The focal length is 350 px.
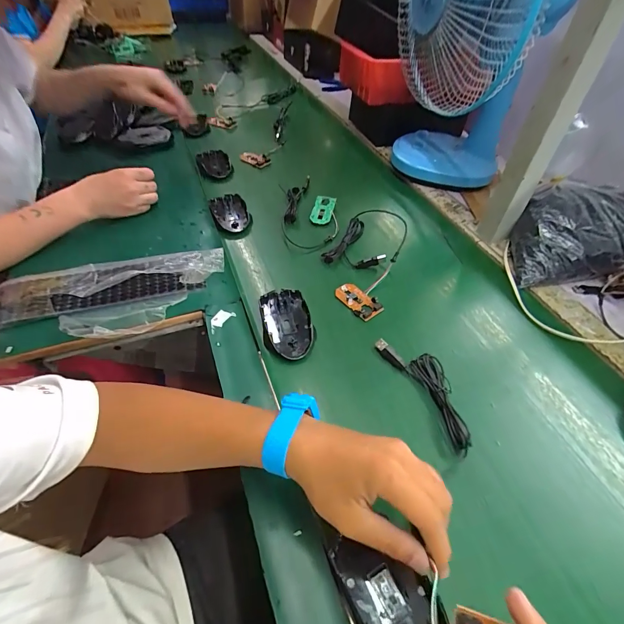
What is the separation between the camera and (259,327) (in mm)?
461

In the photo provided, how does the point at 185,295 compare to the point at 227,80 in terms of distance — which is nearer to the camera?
the point at 185,295

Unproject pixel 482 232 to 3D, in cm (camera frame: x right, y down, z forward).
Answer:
(29.0, -13.5, 60.2)

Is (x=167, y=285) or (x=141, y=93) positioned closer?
(x=167, y=285)

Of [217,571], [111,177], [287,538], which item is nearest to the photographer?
[287,538]

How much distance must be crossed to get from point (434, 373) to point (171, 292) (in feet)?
1.179

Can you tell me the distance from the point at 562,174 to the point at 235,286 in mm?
556

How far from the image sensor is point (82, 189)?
561 mm

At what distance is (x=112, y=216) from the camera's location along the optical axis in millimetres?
593

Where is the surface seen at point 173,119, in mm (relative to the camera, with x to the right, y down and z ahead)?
(-314, -438, 805)

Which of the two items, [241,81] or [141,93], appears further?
[241,81]

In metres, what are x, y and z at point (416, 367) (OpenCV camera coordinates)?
(0.127, 0.067, 0.428)

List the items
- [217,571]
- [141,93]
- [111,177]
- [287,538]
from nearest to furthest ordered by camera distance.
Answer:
[287,538] < [217,571] < [111,177] < [141,93]

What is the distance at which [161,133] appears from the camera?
2.620ft

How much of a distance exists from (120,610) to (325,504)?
26.5 centimetres

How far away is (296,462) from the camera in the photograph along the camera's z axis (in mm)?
258

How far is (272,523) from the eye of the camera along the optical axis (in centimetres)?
32.0

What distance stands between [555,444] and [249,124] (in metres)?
0.890

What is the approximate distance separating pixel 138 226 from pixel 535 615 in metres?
0.656

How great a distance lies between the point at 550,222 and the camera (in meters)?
0.524

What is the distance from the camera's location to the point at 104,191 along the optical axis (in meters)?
0.565

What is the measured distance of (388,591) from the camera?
0.282 metres

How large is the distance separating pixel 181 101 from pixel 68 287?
0.388 meters
